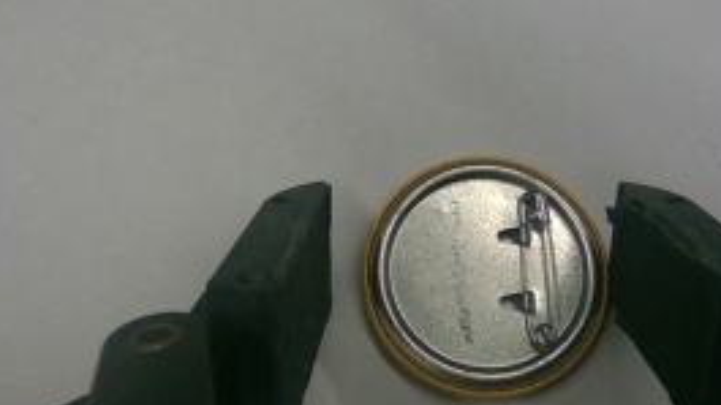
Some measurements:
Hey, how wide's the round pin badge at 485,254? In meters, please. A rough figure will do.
~0.04 m

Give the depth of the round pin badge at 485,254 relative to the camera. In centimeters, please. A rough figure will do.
~11 cm

